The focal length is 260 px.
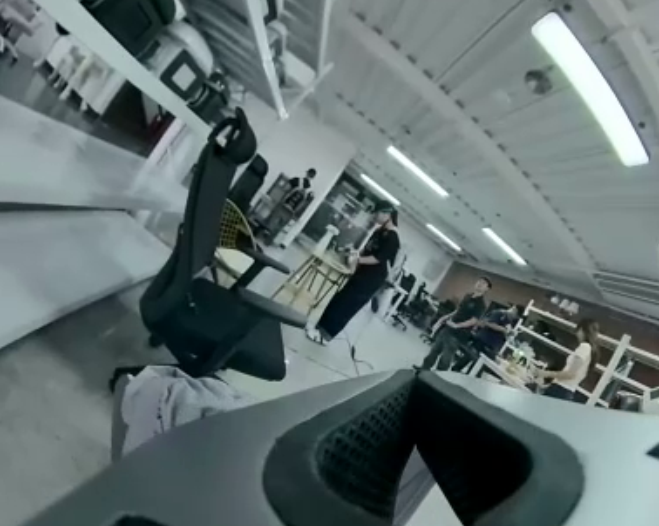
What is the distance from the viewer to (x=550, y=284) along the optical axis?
3.468 meters

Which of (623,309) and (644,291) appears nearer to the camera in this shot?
(644,291)

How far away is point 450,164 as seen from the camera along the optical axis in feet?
11.797

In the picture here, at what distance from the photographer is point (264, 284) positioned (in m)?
3.074

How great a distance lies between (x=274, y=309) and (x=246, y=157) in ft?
2.057

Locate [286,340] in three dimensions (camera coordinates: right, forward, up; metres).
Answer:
(-0.369, 2.254, -0.645)

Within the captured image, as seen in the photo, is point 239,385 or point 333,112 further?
point 333,112

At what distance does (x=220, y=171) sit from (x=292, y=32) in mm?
1285

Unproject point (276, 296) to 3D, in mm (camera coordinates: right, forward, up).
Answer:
(-569, 2908, -360)

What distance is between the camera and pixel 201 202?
31.89 inches

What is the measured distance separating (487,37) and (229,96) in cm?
194.8

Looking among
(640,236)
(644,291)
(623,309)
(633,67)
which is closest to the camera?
(633,67)

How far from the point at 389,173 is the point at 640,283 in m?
4.340

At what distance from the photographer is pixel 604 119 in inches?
35.23

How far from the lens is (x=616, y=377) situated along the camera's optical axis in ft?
6.845

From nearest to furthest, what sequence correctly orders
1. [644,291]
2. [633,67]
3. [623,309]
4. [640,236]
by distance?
[633,67] < [640,236] < [644,291] < [623,309]

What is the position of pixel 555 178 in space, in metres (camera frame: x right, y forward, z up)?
(2.488, 2.143, 0.959)

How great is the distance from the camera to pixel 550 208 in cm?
256.5

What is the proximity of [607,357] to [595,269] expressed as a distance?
1.439 m

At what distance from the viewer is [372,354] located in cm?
294.5

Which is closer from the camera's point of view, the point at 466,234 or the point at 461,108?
the point at 461,108

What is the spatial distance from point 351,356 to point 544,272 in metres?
3.641

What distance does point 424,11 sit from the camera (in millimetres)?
1584
